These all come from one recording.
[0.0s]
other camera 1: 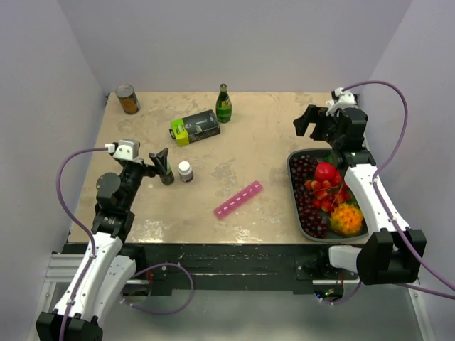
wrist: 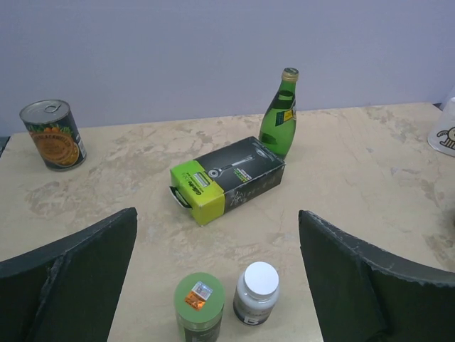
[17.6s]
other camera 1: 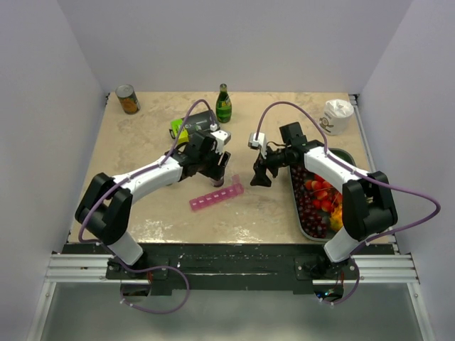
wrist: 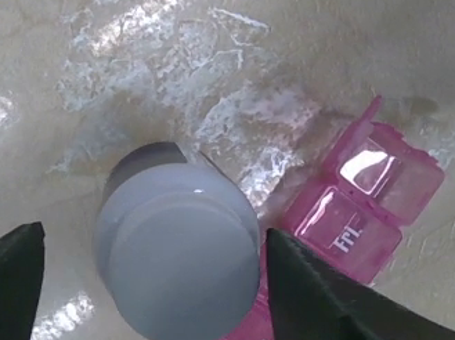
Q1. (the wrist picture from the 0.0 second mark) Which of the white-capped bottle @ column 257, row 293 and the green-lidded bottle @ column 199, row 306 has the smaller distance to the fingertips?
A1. The green-lidded bottle

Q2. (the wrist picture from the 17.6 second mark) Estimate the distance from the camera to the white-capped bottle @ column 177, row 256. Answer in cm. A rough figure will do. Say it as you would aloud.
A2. Thirteen centimetres

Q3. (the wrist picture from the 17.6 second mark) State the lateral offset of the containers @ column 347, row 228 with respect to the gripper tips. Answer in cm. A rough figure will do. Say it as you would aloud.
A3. Right: seven centimetres

